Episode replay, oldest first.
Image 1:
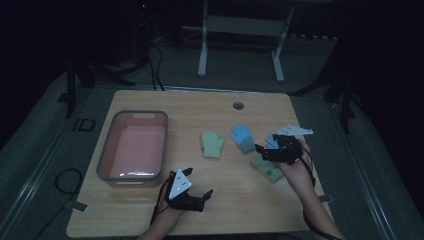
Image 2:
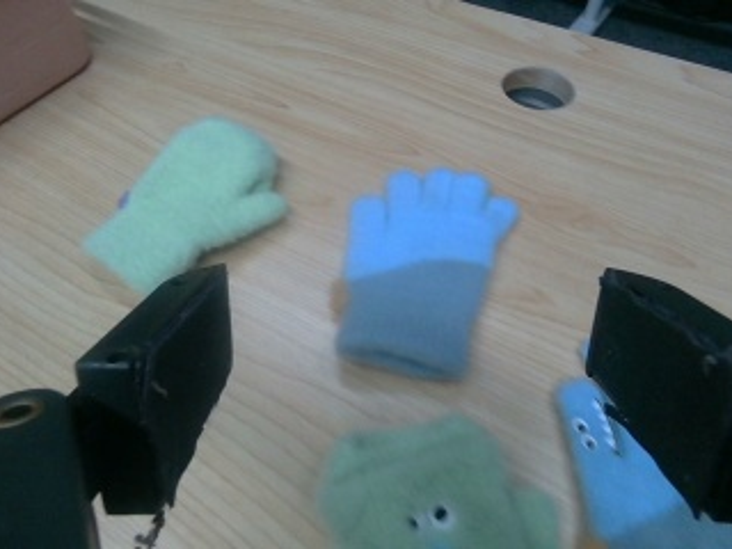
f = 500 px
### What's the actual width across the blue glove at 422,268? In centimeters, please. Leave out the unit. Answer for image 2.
7.3

